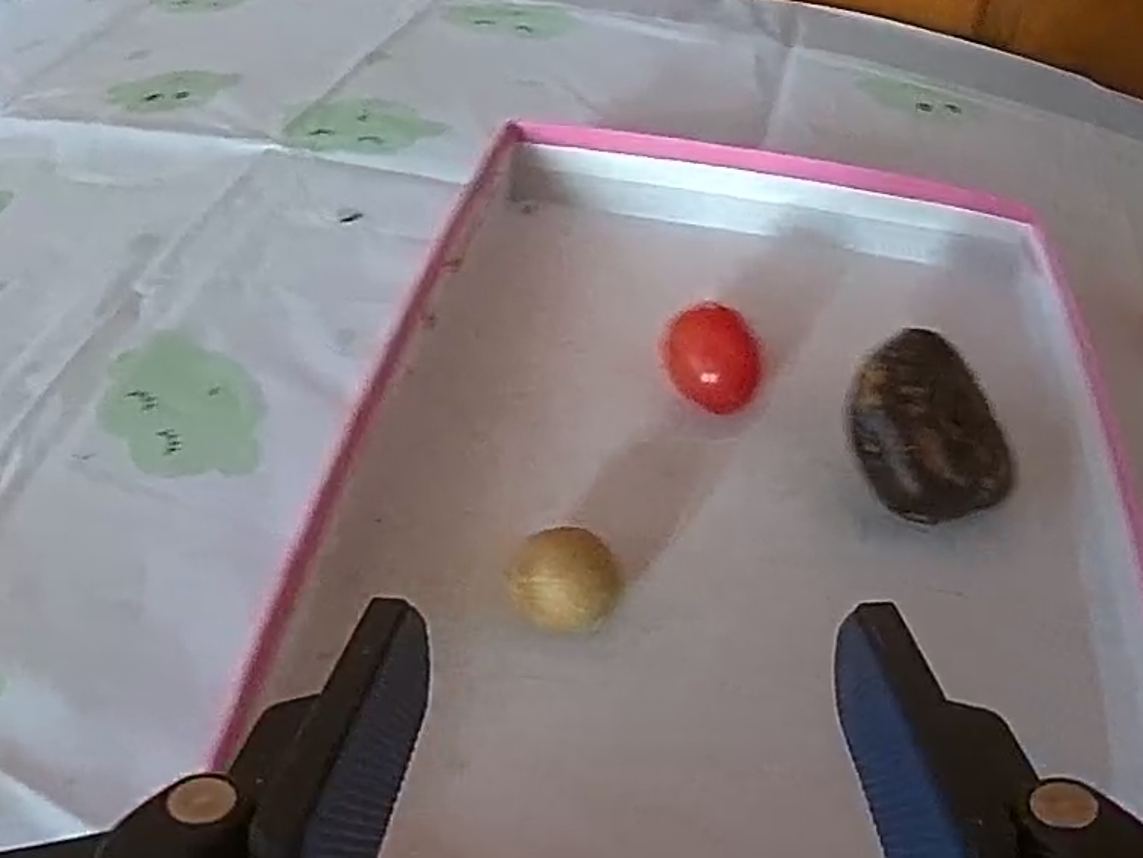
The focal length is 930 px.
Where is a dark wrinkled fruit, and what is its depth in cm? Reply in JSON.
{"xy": [934, 455], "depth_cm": 21.2}
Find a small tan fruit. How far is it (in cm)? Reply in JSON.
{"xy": [563, 572], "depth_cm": 19.1}
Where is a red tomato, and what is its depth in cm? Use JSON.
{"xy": [707, 352], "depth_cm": 24.2}
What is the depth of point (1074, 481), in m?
0.24
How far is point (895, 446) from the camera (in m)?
0.21
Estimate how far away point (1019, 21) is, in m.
0.49
